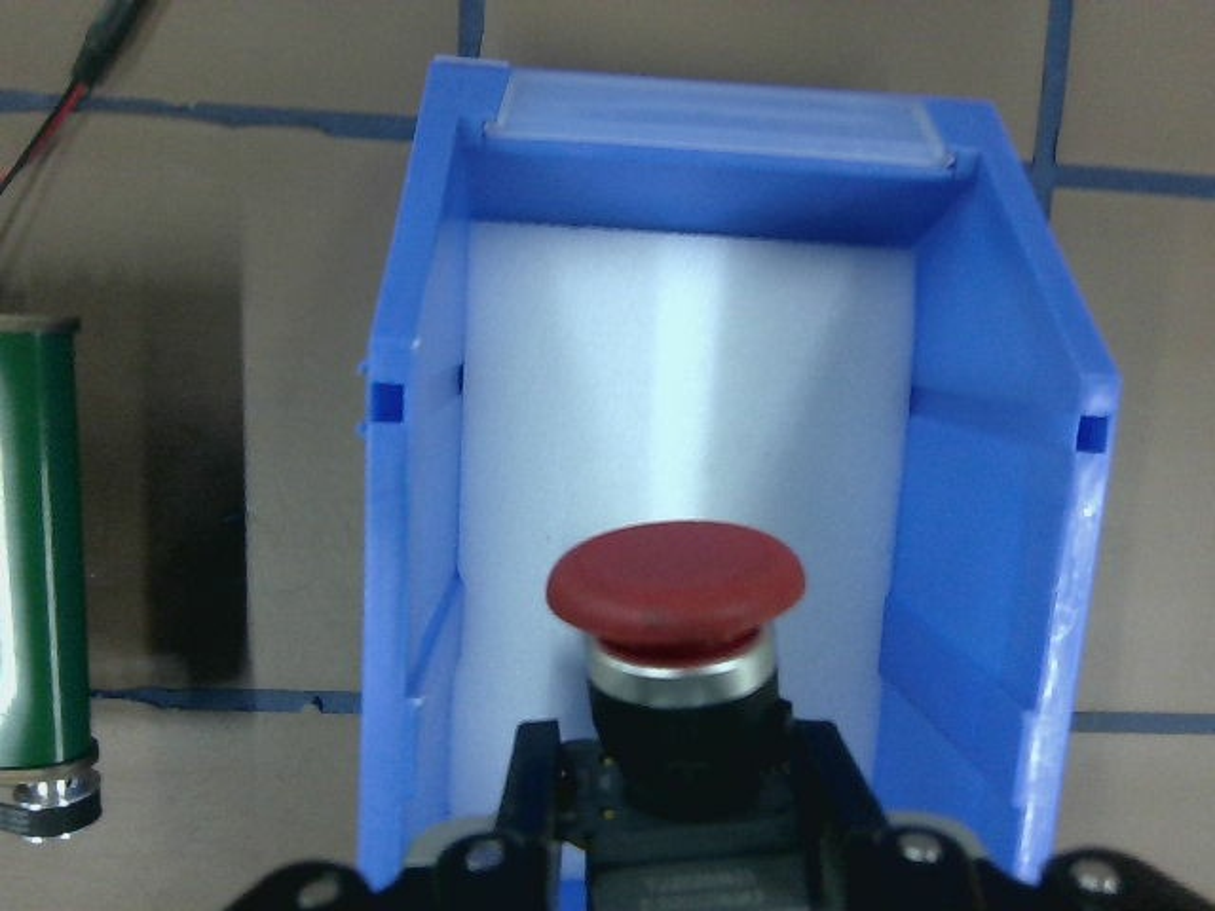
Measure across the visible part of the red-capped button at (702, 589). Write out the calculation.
True size: about 4.3 cm
Opposite edges: (550, 602), (803, 582)
Size in pixels = sqrt((803 - 550)^2 + (602 - 582)^2) = 254 px
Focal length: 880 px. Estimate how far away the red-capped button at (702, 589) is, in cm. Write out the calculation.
Depth = focal length * true size / size in pixels = 880 * 4.3 / 254 = 14.9 cm
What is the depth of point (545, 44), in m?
0.35
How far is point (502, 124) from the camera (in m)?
0.29
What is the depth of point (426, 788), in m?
0.28
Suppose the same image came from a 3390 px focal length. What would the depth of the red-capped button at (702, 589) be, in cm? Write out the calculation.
Depth = focal length * true size / size in pixels = 3390 * 4.3 / 254 = 57.4 cm
